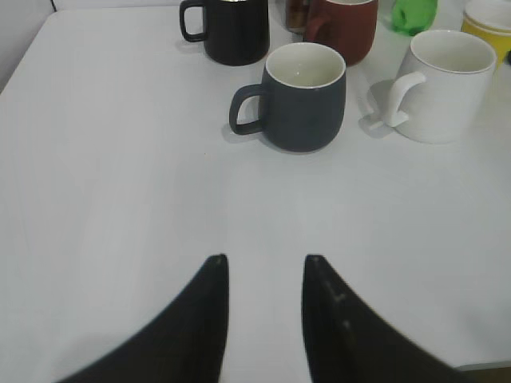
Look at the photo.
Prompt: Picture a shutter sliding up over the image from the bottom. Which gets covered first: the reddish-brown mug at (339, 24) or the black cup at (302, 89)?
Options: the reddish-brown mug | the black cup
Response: the black cup

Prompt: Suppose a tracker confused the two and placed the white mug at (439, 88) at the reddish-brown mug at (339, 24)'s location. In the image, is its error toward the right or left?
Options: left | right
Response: left

